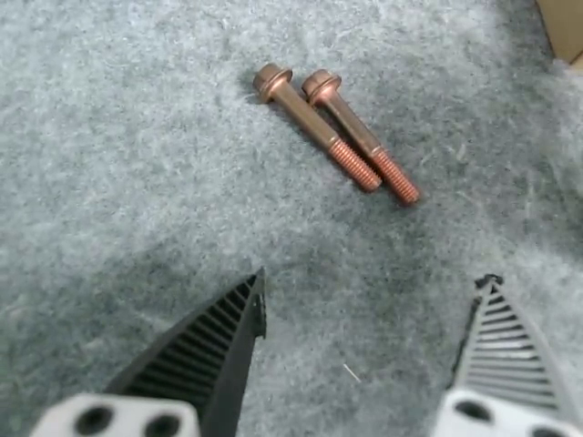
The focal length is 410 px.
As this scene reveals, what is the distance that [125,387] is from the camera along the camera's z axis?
3.19 inches

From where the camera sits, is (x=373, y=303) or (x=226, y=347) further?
(x=373, y=303)

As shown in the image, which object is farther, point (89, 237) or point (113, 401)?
point (89, 237)

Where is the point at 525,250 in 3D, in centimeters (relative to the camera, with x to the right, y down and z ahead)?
(10.8, 1.5, 19.1)

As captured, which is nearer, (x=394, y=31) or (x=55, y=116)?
(x=55, y=116)

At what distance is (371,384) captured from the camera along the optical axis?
0.531 feet

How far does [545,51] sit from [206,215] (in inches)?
8.48

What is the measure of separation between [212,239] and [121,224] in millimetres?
37

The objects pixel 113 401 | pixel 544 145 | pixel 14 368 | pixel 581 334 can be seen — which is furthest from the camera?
pixel 544 145

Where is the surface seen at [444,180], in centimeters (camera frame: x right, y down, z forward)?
(7.4, -1.8, 19.9)

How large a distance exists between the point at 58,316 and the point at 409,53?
20.9 cm

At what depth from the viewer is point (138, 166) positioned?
0.18 metres

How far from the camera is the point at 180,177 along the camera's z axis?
0.18 m

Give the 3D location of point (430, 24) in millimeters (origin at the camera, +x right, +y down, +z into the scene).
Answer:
(79, -110, 234)

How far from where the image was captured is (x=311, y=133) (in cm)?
19.0

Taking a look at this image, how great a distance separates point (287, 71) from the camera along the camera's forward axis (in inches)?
7.52

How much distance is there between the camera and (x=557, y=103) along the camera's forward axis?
225 mm

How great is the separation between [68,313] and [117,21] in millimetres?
143

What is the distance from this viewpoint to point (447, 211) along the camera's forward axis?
0.19 meters

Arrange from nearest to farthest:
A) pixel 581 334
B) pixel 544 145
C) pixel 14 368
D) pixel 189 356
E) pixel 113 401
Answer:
pixel 113 401 → pixel 189 356 → pixel 14 368 → pixel 581 334 → pixel 544 145

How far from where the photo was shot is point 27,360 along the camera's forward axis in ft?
0.49

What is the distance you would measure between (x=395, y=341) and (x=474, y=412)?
0.333 feet

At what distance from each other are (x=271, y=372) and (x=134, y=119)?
0.412 ft
